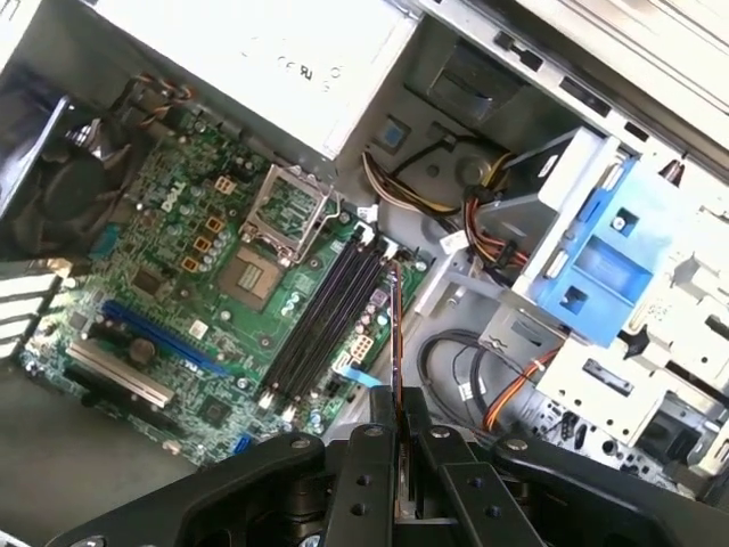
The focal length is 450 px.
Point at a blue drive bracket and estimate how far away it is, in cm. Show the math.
Pixel: (613, 247)
Endpoints: (565, 324), (660, 177)
Size in pixels = sqrt((660 - 565)**2 + (324 - 177)**2) = 175 px
Physical size ~ 8.2 cm
Distance from the camera = focal length * physical size / size in pixels = 450 * 8.2 / 175 = 21.1 cm
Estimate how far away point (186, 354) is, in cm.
35.8
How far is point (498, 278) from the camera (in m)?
0.355
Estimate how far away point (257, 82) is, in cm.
21.0
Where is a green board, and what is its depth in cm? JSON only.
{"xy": [186, 228], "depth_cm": 35.6}
